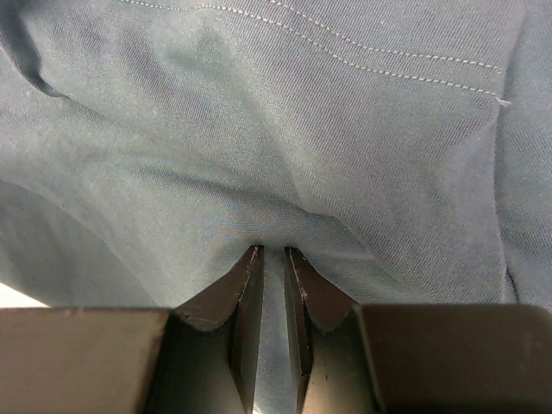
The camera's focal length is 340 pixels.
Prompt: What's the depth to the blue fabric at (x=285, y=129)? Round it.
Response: Approximately 0.12 meters.

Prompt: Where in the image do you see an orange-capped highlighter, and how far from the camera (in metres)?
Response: There isn't an orange-capped highlighter in this view.

